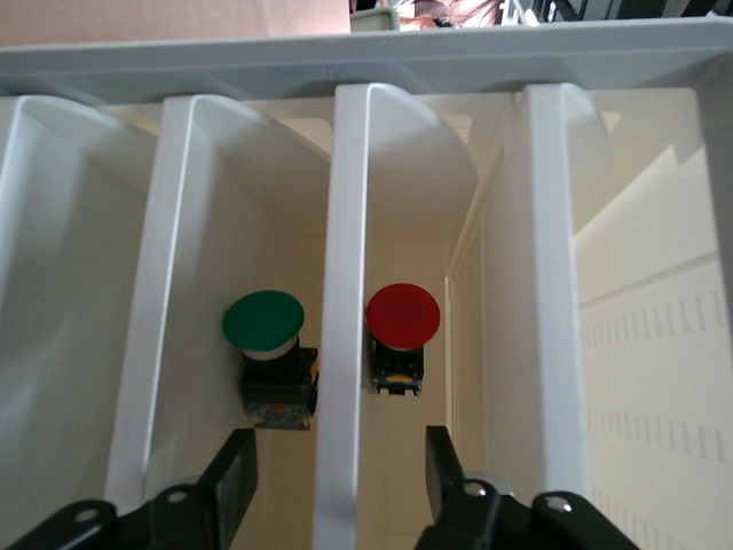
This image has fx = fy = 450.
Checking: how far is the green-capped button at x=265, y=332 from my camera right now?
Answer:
~20.7 cm.
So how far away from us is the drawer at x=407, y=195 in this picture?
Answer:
~23.2 cm.
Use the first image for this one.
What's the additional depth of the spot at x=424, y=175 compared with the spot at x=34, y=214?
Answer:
~4.0 cm.
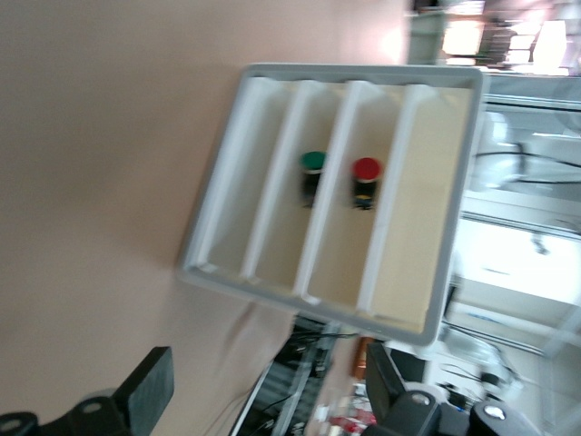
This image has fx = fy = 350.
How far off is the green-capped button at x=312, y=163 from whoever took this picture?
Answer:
~46.3 cm.
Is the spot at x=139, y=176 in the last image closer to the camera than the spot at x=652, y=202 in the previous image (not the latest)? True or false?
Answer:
False.
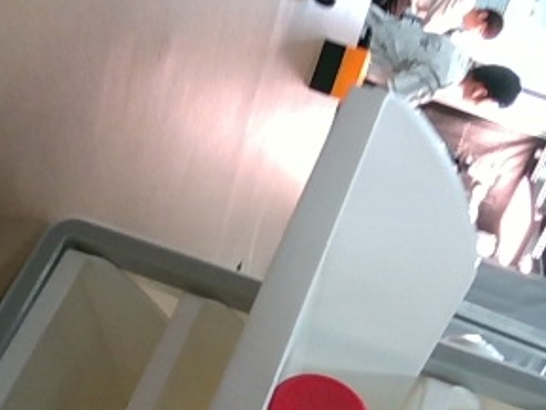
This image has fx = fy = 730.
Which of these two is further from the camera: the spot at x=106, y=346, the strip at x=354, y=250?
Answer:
The spot at x=106, y=346.
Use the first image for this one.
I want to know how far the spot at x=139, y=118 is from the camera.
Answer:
~18.8 cm.
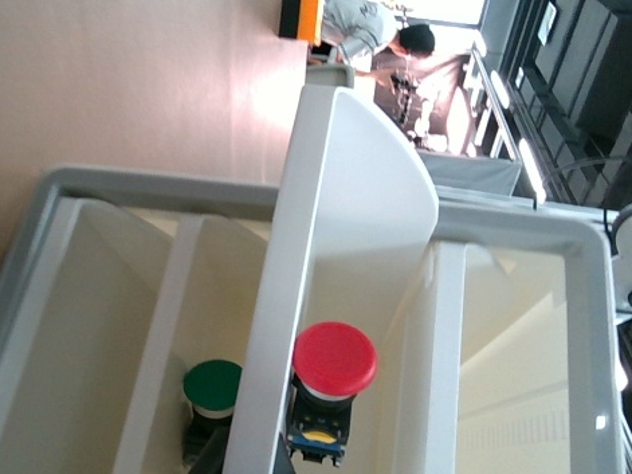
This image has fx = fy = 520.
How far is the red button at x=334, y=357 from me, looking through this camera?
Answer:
~17.3 cm.
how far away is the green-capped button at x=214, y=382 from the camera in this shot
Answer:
~29.5 cm.
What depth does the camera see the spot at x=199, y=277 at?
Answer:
~27.4 cm.
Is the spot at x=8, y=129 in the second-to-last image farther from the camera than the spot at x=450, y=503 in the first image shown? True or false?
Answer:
True.
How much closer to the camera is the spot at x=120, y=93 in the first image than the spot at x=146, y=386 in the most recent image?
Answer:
5.7 cm.
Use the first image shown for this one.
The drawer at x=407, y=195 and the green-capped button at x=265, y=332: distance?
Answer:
~10.0 cm.
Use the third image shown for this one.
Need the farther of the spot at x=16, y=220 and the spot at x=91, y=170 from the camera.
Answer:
The spot at x=91, y=170.
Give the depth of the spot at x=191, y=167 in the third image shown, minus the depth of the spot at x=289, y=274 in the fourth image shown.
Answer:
47.0 cm.
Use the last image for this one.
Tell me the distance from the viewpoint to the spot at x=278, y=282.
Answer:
~15.3 cm.
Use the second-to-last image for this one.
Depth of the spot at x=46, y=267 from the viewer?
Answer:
~37.1 cm.
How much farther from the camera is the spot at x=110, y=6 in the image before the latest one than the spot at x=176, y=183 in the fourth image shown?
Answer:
10.4 cm.
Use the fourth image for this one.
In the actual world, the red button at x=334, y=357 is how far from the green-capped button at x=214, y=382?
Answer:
~14.5 cm.
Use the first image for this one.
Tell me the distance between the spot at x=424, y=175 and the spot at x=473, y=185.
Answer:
~2.7 cm.
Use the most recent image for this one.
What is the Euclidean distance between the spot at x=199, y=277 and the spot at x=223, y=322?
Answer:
~7.5 cm.
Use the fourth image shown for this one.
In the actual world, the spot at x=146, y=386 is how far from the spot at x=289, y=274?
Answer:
~11.8 cm.
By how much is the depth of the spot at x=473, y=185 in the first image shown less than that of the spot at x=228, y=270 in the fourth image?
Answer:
8.5 cm.
